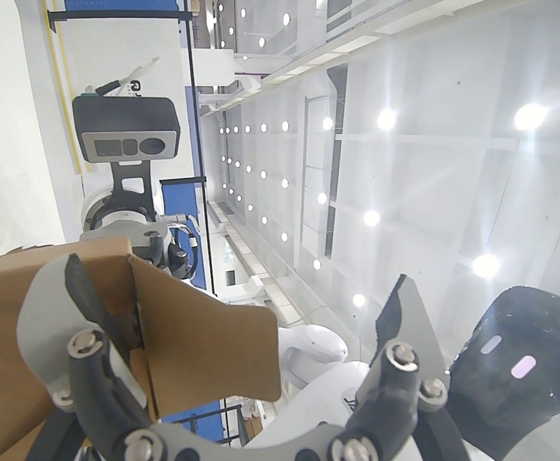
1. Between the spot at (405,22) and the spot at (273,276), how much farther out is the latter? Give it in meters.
3.26 metres
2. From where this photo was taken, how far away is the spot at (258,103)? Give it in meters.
7.42 metres
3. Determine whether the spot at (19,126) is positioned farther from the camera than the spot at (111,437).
yes
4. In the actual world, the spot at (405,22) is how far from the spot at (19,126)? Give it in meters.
4.74 metres
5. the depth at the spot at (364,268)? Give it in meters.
5.17 metres
